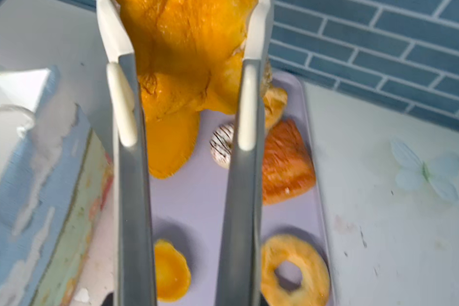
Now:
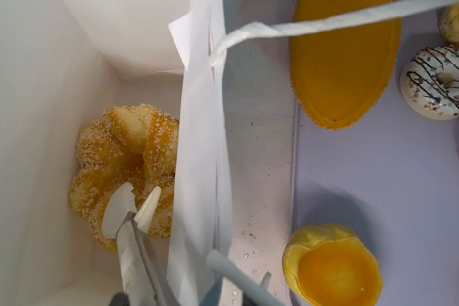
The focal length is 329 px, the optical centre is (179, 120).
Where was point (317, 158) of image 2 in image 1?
[160, 201]
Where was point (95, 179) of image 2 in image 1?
out of view
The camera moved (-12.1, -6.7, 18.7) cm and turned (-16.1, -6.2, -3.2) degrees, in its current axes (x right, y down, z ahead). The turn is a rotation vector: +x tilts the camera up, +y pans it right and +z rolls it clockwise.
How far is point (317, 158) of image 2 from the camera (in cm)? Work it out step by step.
Same point in image 1: (160, 201)
Lens distortion: small, but non-square pixels can throw off triangulation
Depth ~ 34.7 cm
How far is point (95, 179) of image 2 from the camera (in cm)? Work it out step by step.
Same point in image 1: out of view, so can't triangulate
Depth ~ 29.0 cm
